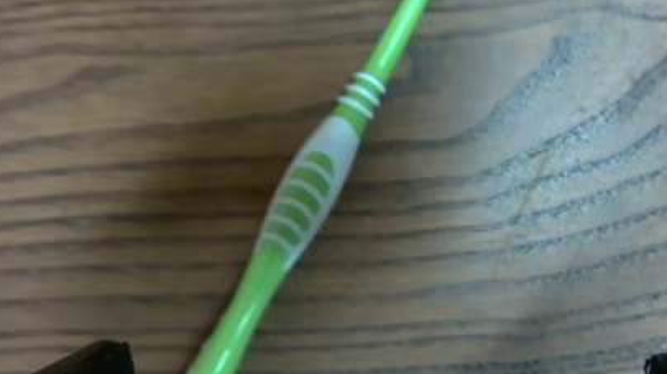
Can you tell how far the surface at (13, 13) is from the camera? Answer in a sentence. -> The depth of the surface at (13, 13) is 6.0 inches.
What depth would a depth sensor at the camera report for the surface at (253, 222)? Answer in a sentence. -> The surface at (253, 222) sits 5.7 inches from the camera.
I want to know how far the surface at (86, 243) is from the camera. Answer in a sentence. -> The surface at (86, 243) lies at roughly 6.0 inches from the camera.
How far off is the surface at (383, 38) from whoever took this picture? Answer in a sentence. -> Measured from the camera, the surface at (383, 38) is 5.2 inches away.
